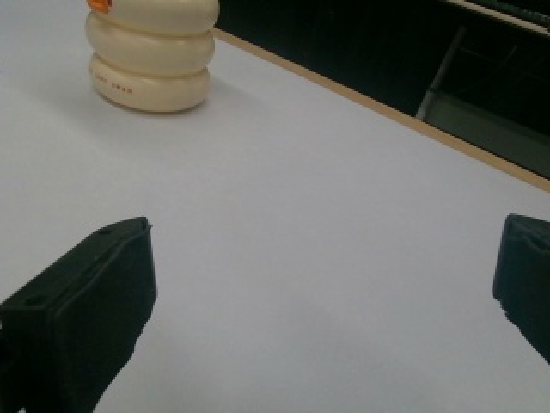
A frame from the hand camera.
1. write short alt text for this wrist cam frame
Two dark gripper fingers over a pale tabletop, with a cream-colored ringed object near the far edge.
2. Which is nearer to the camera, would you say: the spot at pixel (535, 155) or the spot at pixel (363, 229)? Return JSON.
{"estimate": "spot at pixel (363, 229)"}
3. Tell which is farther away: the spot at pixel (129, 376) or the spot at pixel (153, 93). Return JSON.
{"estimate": "spot at pixel (153, 93)"}
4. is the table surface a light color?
Yes, the tabletop is a pale whitish grey.
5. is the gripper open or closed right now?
Open
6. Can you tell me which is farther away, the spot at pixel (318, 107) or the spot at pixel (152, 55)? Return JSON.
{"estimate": "spot at pixel (318, 107)"}
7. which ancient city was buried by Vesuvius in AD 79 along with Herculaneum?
Pompeii
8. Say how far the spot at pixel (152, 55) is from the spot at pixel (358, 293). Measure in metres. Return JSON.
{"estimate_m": 0.233}
